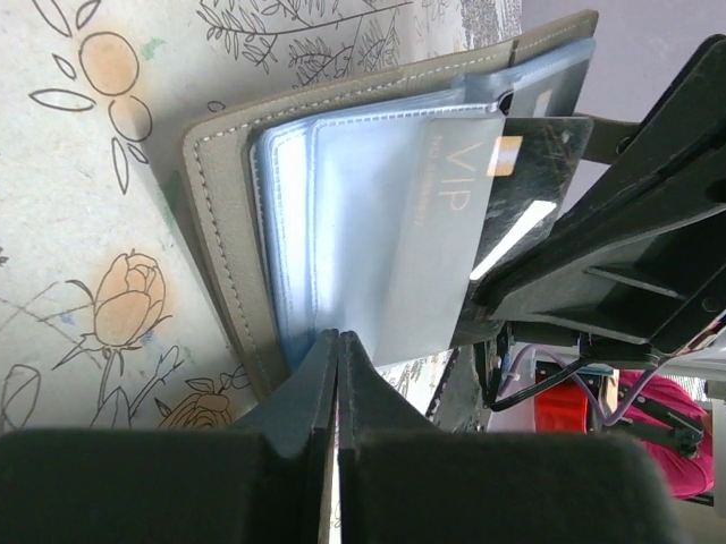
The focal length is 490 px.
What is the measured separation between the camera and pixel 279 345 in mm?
135

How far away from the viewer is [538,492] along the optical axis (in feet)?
0.10

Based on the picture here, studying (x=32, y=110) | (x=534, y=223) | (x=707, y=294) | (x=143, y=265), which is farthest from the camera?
(x=707, y=294)

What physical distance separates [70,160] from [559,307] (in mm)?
156

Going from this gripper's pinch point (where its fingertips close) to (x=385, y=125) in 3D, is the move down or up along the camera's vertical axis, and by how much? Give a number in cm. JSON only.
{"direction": "up", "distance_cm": 5.5}

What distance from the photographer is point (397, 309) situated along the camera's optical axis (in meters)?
0.15

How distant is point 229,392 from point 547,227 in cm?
10.5

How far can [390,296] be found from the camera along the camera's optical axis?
0.482ft

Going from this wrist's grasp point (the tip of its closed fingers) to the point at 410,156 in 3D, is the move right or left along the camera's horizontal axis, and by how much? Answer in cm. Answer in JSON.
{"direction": "right", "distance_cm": 1.9}

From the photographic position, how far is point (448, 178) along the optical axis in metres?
0.13

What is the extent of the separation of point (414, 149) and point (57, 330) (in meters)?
0.09

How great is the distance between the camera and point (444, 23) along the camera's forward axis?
282 mm

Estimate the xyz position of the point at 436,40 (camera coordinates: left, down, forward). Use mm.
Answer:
(-40, -126, 267)

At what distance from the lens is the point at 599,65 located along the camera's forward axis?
61.8 cm

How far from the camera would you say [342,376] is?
10.4 cm

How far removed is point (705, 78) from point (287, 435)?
0.603 feet

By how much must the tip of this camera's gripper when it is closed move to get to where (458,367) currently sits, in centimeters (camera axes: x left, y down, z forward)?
(-7.3, 4.5, 18.6)

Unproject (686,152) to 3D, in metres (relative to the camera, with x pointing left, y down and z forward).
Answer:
(-0.109, -0.040, 0.167)

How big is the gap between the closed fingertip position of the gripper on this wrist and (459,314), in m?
0.04

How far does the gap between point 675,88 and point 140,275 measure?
18.7 cm

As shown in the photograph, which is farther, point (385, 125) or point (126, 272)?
point (385, 125)

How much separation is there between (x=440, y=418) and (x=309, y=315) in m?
0.19

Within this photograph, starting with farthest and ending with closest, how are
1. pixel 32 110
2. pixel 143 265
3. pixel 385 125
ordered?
pixel 385 125 → pixel 143 265 → pixel 32 110

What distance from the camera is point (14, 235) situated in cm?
7.3

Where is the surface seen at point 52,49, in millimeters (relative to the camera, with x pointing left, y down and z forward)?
(51, -36, 77)

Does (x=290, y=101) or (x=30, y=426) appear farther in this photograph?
(x=290, y=101)
